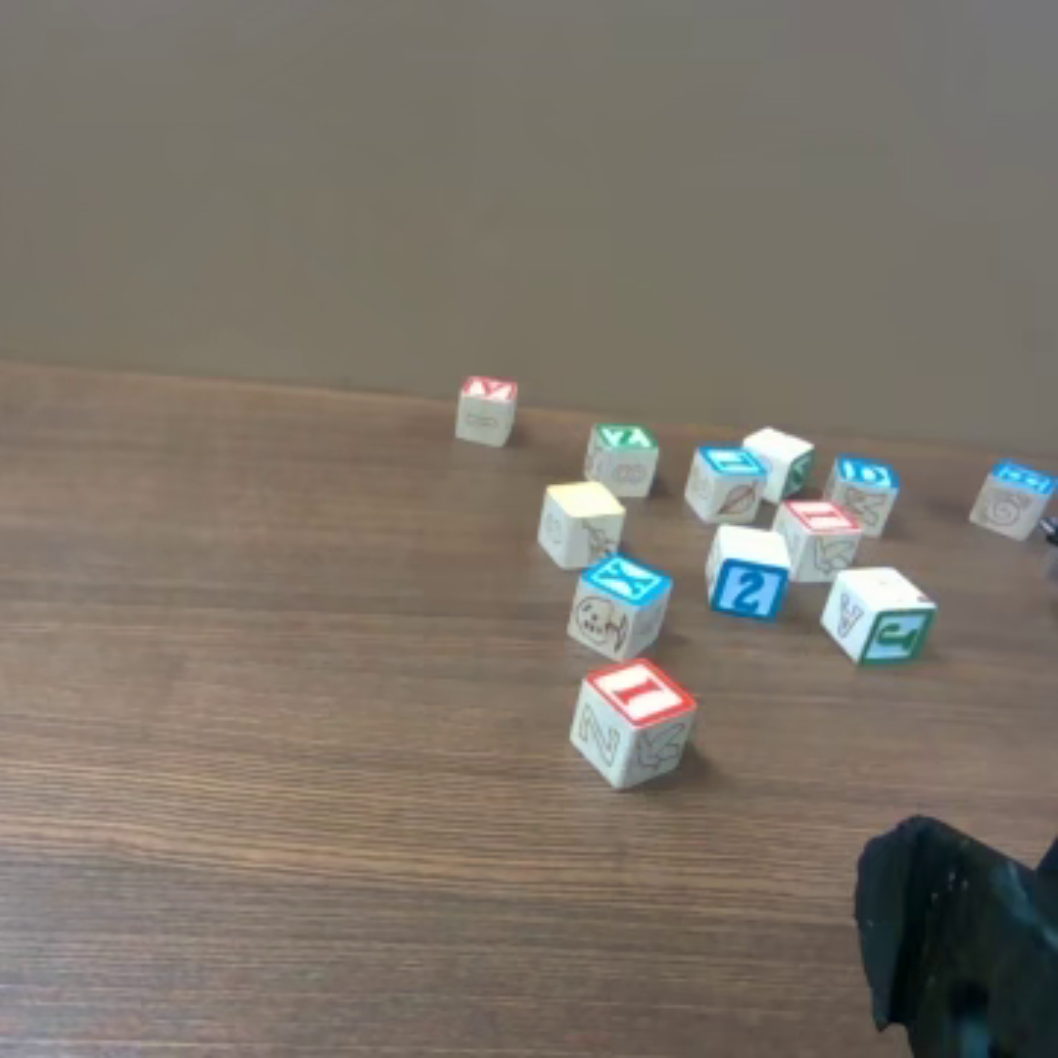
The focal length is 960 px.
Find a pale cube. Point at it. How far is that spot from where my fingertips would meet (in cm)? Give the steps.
Where the fingertips would meet: pixel (414, 870), depth: about 9.5 cm
Pale cube: pixel (636, 709), depth: about 33.0 cm
Forward = object depth - fingertip depth = 33.0 - 9.5 = 23.5 cm
Right of the fingertips: about 7.4 cm
Down from the fingertips: about 2.7 cm
Straight-line distance = sqrt(forward^2 + right^2 + down^2) = sqrt(23.5^2 + 7.4^2 + 2.7^2) = 24.8 cm
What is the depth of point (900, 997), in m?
0.095
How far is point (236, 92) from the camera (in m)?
0.533
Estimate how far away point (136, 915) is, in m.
0.277
